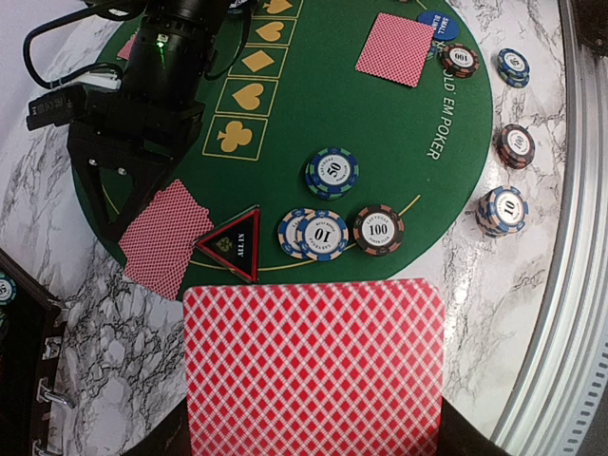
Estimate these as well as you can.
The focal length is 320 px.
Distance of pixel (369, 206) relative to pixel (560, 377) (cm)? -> About 25.9 centimetres, straight-line.
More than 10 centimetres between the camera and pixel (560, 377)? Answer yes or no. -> yes
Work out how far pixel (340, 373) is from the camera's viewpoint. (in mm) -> I'd estimate 68 millimetres.
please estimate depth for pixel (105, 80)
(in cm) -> Roughly 17.2 centimetres.
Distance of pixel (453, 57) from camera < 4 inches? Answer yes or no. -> no
